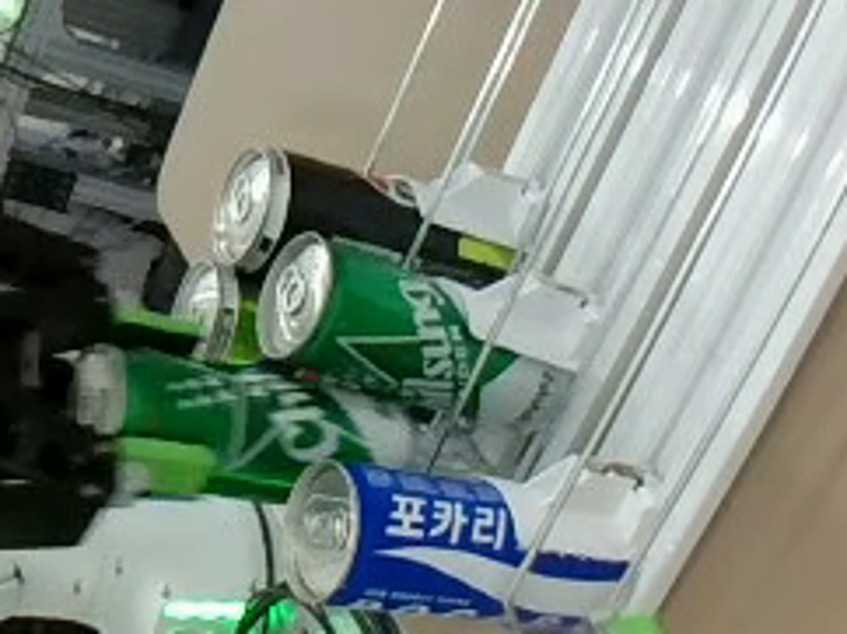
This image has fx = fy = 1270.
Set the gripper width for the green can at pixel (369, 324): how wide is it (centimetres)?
~5.2 centimetres
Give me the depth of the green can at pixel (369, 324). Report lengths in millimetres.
~485 millimetres
